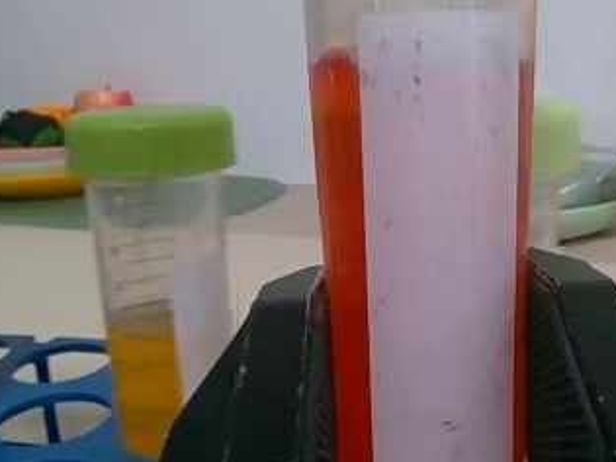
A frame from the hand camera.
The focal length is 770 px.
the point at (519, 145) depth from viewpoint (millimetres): 88
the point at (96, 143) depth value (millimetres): 155
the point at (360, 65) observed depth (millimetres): 83
